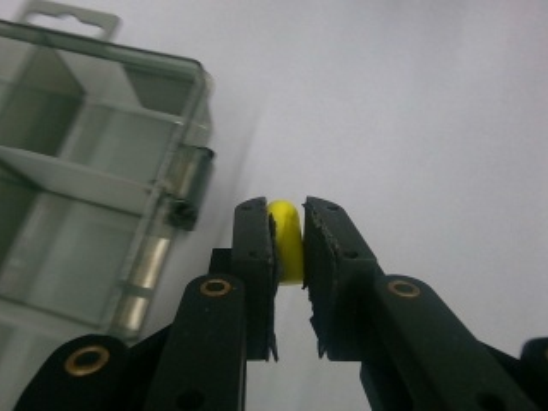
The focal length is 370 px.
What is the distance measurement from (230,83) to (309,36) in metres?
0.049

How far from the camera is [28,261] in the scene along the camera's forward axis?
14.5 centimetres

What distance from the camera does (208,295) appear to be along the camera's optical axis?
67 mm

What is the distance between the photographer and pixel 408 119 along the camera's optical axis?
0.177 metres

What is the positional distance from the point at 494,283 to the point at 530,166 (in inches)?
2.29

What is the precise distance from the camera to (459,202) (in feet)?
0.542

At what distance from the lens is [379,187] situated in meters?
0.166

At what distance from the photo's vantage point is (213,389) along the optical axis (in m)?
0.047

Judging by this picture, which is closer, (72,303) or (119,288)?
(119,288)

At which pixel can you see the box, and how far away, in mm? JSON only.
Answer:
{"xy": [19, 196], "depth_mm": 142}

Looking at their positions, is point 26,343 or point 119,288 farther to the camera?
point 26,343

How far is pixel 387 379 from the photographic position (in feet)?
0.207

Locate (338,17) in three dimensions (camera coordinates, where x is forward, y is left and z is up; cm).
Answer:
(19.6, -3.3, 9.8)

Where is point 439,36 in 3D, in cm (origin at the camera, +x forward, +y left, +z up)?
(19.4, -8.4, 8.6)

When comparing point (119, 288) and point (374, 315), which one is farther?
point (119, 288)

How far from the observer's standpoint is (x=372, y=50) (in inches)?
7.47

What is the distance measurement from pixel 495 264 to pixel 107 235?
0.161 m
